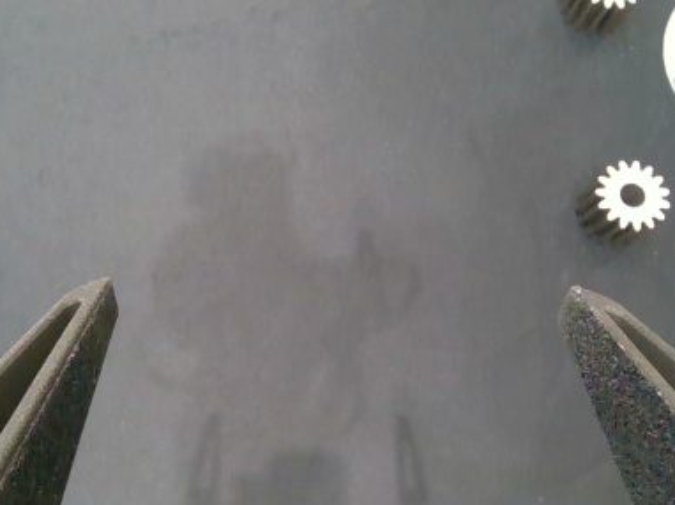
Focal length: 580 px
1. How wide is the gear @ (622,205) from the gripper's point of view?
41 mm
